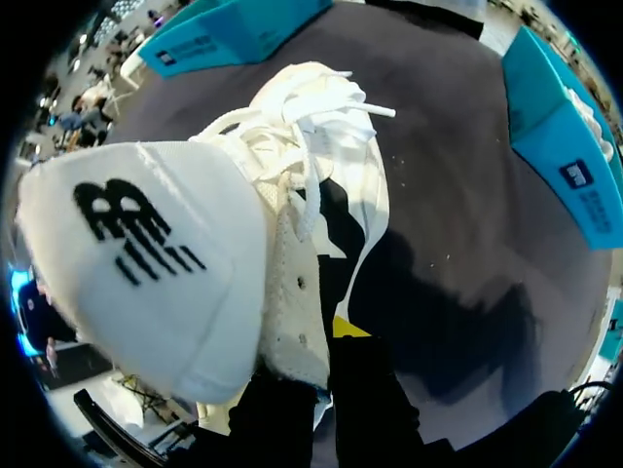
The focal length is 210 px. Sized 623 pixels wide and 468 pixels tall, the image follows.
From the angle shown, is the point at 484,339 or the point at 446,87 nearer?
the point at 484,339

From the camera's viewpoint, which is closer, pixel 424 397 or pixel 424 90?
pixel 424 397

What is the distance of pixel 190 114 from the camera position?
24.8 cm

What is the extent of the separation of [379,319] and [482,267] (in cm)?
13.3

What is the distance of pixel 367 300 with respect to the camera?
0.647ft

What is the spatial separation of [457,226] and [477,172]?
0.078m

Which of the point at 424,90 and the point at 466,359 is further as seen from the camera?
the point at 424,90

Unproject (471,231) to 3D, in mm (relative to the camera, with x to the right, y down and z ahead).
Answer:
(162, -9, 185)

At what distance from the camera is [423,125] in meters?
0.198

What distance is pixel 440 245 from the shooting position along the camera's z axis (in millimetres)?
190

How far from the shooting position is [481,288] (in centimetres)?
17.9

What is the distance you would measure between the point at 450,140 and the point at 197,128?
1.183 feet

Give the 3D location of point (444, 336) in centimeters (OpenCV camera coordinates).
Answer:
(13.4, 10.9, 18.3)

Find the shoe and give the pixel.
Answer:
(196, 253)

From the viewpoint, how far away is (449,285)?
0.186 m

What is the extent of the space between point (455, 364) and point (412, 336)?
0.080 metres

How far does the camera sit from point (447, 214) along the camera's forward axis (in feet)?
0.624

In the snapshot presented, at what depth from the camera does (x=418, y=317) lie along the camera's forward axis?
189 mm
